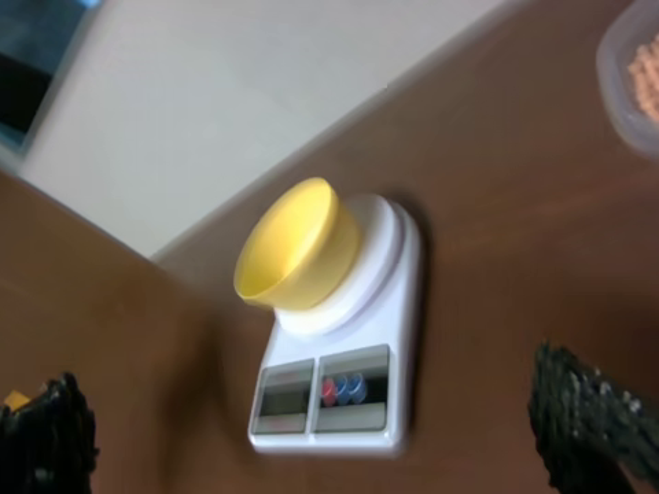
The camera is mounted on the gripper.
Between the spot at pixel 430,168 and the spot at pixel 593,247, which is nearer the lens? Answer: spot at pixel 593,247
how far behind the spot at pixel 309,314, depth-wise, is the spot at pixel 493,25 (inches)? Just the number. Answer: 5.9
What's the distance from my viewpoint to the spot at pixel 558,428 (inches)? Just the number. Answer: 3.4
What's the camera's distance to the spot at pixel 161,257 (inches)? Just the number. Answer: 39.5
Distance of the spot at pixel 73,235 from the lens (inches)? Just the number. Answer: 38.9
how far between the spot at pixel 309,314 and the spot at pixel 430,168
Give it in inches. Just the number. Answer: 7.3
